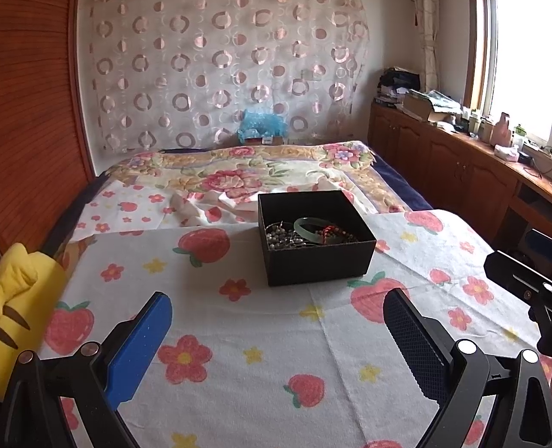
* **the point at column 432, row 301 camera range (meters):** 0.28
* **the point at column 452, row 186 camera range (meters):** 1.34
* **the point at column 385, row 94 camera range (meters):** 1.93
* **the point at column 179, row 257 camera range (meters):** 0.34
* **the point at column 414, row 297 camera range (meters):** 0.29
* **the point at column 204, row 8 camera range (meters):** 1.40
